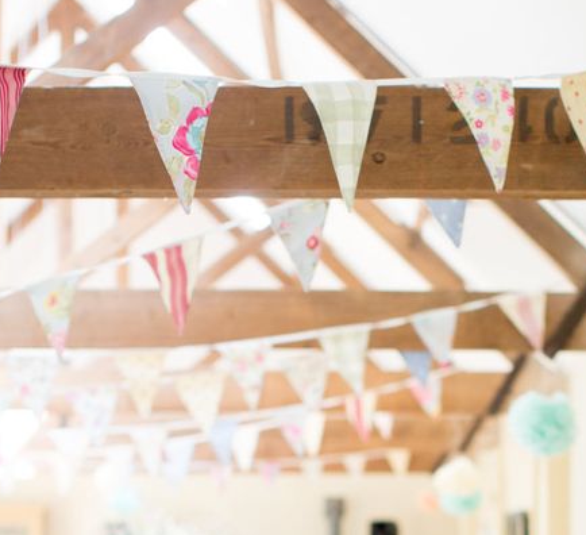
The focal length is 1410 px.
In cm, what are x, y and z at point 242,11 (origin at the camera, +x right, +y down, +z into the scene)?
(-26, -130, 721)

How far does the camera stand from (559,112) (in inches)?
149

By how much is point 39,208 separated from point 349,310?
18.5 feet

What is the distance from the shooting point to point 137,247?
12.8 meters

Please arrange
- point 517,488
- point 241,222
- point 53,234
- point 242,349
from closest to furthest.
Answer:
point 241,222
point 242,349
point 517,488
point 53,234

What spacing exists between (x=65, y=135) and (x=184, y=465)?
6.38 metres

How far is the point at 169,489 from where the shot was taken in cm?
1450

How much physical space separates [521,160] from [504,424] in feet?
23.4

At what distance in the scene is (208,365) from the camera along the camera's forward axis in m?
11.9

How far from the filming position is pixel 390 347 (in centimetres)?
661

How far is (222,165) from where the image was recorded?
378 centimetres

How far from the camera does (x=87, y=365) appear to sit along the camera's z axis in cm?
890

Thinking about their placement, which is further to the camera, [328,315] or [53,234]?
[53,234]

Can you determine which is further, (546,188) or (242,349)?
(242,349)

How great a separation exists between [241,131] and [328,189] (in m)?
0.28

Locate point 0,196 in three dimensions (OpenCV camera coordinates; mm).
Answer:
(-794, -192, 3864)

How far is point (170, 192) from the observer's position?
3.78 meters

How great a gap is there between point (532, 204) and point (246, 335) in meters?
1.47

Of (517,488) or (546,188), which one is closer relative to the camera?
(546,188)

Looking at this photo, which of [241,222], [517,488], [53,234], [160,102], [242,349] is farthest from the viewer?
[53,234]

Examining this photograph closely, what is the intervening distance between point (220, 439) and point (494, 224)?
2.50 m

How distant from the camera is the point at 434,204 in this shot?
4.33 meters

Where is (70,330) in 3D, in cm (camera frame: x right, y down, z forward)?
(-102, 29, 650)
